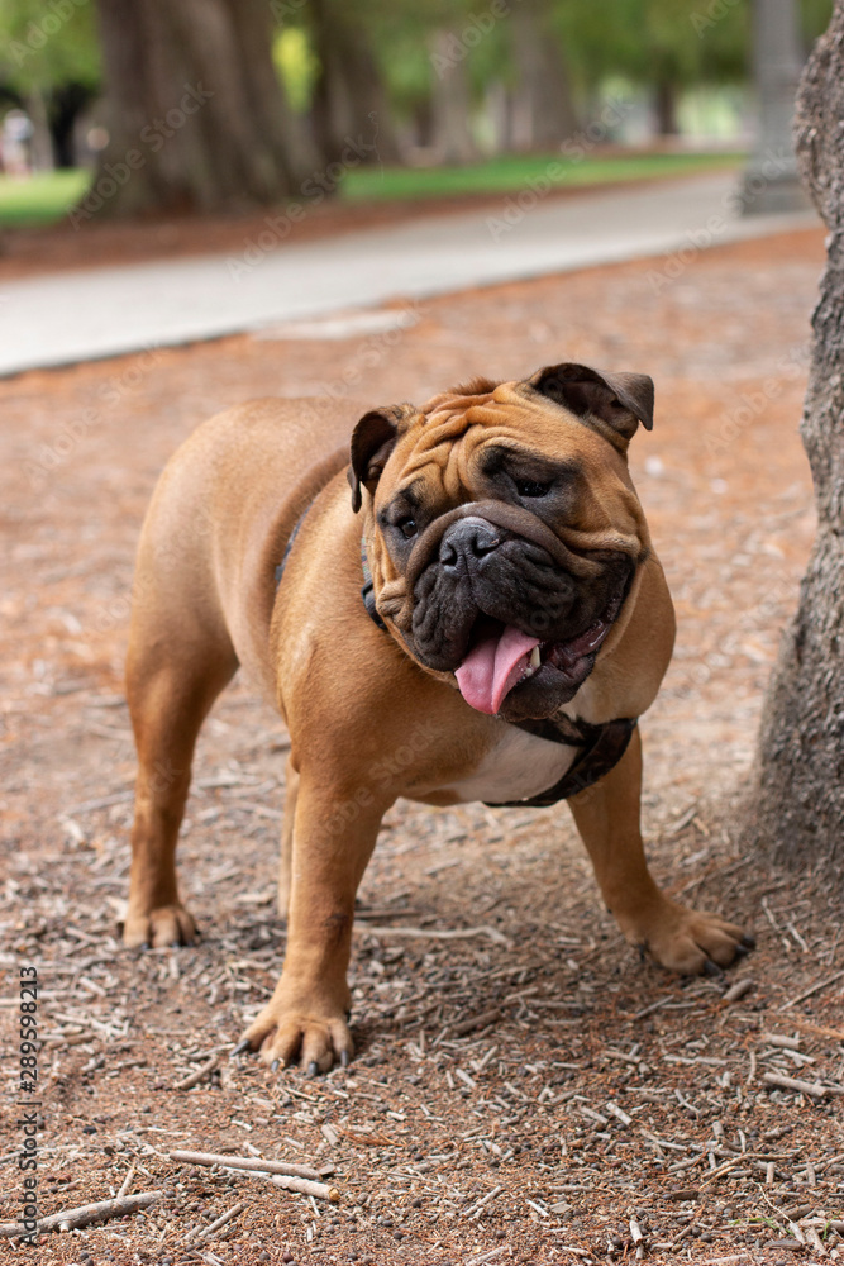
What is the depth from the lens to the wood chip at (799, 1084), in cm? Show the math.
Edge pixels: (763, 1077), (832, 1095)
Physical size across the line of sight ~ 15.6 cm
Size in the image = sqrt((832 - 763)**2 + (1095 - 1077)**2) = 71 px
Focal length ~ 1410 px
Distance from the camera = focal length * physical size / size in the image = 1410 * 15.6 / 71 = 309.8 cm
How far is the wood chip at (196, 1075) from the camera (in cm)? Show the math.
Edge pixels: (175, 1089), (218, 1057)
Physical size across the line of sight ~ 12.5 cm
Size in the image = sqrt((218 - 175)**2 + (1089 - 1057)**2) = 54 px
Distance from the camera = focal length * physical size / size in the image = 1410 * 12.5 / 54 = 326.4 cm
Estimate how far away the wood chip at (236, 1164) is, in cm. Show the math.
Edge pixels: (169, 1153), (320, 1173)
Physical size across the line of sight ~ 30.9 cm
Size in the image = sqrt((320 - 169)**2 + (1173 - 1153)**2) = 152 px
Distance from the camera = focal length * physical size / size in the image = 1410 * 30.9 / 152 = 286.6 cm
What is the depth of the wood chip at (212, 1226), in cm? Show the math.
Edge pixels: (188, 1240), (246, 1202)
Physical size across the line of sight ~ 13.1 cm
Size in the image = sqrt((246 - 188)**2 + (1240 - 1202)**2) = 69 px
Distance from the camera = focal length * physical size / size in the image = 1410 * 13.1 / 69 = 267.7 cm
